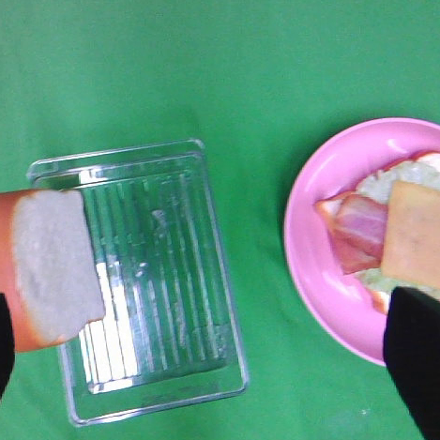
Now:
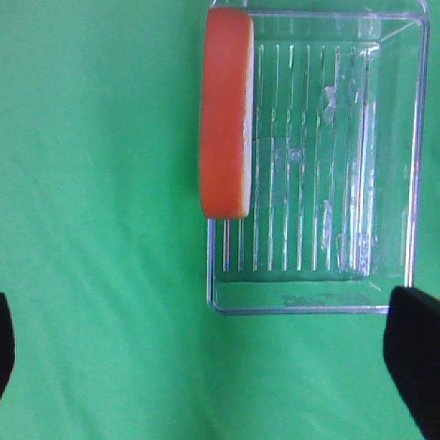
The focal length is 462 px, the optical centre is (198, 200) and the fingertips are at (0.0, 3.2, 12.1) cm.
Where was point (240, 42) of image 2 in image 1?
[5, 219]
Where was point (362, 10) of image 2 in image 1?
[153, 156]
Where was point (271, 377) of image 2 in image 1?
out of view
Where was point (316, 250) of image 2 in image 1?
[176, 348]
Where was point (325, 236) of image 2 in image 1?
[181, 335]
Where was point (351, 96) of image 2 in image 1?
[177, 213]
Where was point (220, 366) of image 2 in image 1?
out of view
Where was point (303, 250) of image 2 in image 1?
[165, 351]
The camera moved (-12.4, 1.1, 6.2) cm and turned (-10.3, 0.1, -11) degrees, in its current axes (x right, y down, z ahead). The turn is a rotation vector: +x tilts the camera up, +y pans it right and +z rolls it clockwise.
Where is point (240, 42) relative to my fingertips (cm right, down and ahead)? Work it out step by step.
Same point in image 1: (5, 219)
Lens distortion: small
Without the rotation = (5, 219) rotated by (10.3, -0.1, 11) degrees = (9, 98)
Shift in x = 9 − 240 = -231 px
Pixels from centre = 9 − 198 = -189 px
Depth = (focal length × move right − pixels from centre × move ahead) / shift = (462 × (-12.4) − (-189) × 6.2) / (-231) = (-5728.8 − (-1171.8)) / (-231) = -4557 / (-231) = 19.7 cm
Right of the camera = (x − centre x) × depth / focal length = (240 − 198) × 19.7 / 462 = 1.8 cm
Down from the camera = (y − centre y) × depth / focal length = (42 − 200) × 19.7 / 462 = -6.7 cm
Offset = (right, down, depth) − fingertips = (1.8, -6.7, 19.7) − (0.0, 3.2, 12.1) = (1.8, -9.9, 7.6) cm
Between the fingers? no
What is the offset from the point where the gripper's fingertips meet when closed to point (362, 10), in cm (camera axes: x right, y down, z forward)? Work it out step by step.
Same point in image 1: (153, 156)
Lens distortion: small
Without the rotation = (153, 156) rotated by (10.3, -0.1, 11) degrees = (168, 62)
Shift in x = 168 − 362 = -194 px
Pixels from centre = 168 − 198 = -30 px
Depth = (focal length × move right − pixels from centre × move ahead) / shift = (462 × (-12.4) − (-30) × 6.2) / (-194) = (-5728.8 − (-186)) / (-194) = -5542.8 / (-194) = 28.6 cm
Right of the camera ≈ 10.0 cm
Down from the camera ≈ -11.6 cm
Offset = (right, down, depth) − fingertips = (10.0, -11.6, 28.6) − (0.0, 3.2, 12.1) = (10.0, -14.8, 16.5) cm
Between the fingers? no
